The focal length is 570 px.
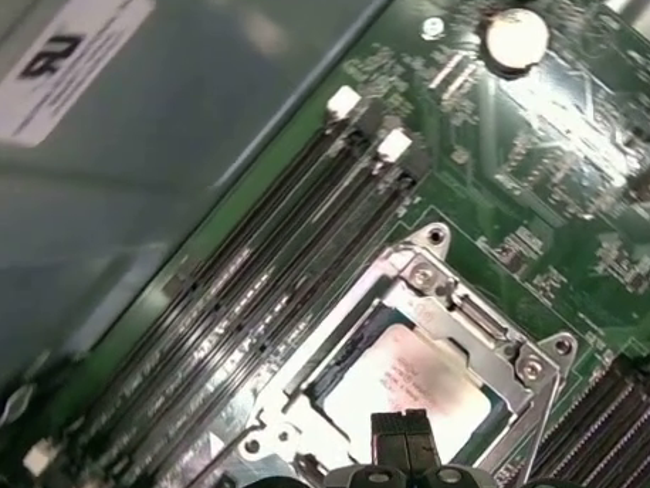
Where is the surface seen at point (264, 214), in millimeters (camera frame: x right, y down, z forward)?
(-20, -10, 190)

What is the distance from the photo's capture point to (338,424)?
7.29 inches

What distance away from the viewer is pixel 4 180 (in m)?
0.093

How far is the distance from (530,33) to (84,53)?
0.141m

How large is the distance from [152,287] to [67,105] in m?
0.113

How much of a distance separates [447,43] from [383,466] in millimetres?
134

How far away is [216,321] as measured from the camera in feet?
0.635

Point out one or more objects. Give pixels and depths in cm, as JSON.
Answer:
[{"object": "board", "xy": [599, 180], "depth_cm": 17.9}, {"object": "cpu", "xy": [416, 382], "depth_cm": 18.1}]

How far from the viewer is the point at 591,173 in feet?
0.589

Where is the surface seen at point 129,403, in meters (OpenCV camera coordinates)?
(-0.065, 0.054, 0.198)

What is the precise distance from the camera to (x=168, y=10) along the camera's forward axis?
0.303 feet

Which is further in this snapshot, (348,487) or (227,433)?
(227,433)

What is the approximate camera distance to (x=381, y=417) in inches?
6.14

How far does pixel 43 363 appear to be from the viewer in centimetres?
18.7

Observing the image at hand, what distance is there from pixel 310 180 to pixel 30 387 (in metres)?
0.109

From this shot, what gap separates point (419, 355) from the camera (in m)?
0.180

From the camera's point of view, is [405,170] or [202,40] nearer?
[202,40]

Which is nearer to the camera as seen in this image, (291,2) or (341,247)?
(291,2)
